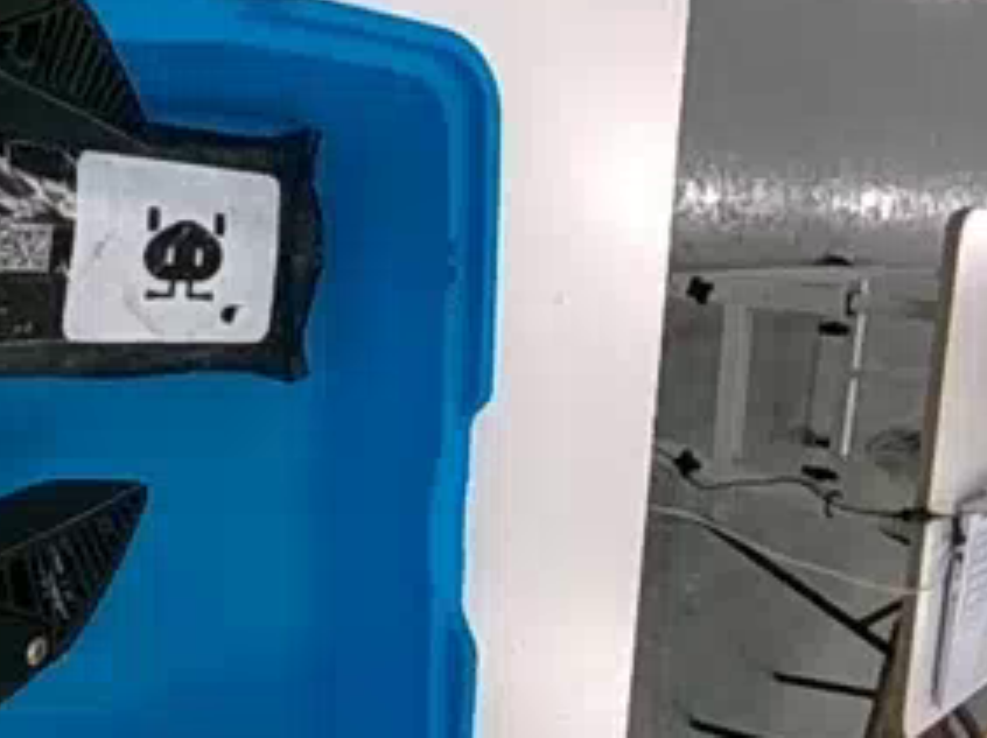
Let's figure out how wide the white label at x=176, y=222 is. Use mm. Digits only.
63
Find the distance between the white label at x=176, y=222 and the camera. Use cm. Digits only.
22.7
